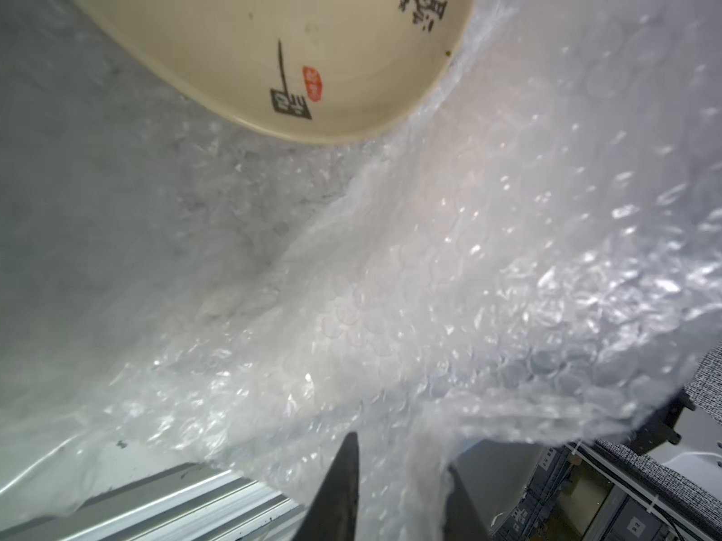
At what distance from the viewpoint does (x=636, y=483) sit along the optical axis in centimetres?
53.7

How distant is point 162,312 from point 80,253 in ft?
0.097

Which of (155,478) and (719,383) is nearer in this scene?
(155,478)

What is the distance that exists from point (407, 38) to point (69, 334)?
6.08 inches

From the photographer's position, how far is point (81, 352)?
4.29 inches

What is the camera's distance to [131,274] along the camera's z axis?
0.108 meters

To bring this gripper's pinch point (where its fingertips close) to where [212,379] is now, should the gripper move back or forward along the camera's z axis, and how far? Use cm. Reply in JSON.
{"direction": "forward", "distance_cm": 4.7}

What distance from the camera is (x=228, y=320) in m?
0.135

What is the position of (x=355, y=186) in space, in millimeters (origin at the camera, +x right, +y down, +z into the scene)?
(-2, -36, 142)

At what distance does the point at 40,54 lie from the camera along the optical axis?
0.268 feet

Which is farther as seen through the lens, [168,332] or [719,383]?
[719,383]

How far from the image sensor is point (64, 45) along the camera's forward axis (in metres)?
0.083

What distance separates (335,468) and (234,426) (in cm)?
9.8

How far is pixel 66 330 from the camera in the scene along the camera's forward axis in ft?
0.343

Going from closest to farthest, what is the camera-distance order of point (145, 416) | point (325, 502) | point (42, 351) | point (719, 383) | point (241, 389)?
point (325, 502) → point (42, 351) → point (145, 416) → point (241, 389) → point (719, 383)

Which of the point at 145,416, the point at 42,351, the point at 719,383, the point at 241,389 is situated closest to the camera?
the point at 42,351

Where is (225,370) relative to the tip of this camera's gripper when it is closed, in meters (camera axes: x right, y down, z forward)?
(-0.070, -0.009, 0.050)

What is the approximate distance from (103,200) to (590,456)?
0.845 m

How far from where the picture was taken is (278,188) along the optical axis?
0.125 metres

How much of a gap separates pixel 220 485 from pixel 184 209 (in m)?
0.139

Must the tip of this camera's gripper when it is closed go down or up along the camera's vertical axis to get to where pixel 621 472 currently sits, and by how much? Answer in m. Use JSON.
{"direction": "down", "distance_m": 0.327}

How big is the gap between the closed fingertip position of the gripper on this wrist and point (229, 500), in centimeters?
13.2

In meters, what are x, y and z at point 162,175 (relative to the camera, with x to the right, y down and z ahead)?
(-0.063, -0.028, 0.103)

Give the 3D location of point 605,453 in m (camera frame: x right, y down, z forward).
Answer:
(0.504, 0.353, 0.574)

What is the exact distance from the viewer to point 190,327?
0.416 feet

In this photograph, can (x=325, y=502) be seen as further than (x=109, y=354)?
No

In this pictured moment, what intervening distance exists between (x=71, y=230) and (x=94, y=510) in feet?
0.363
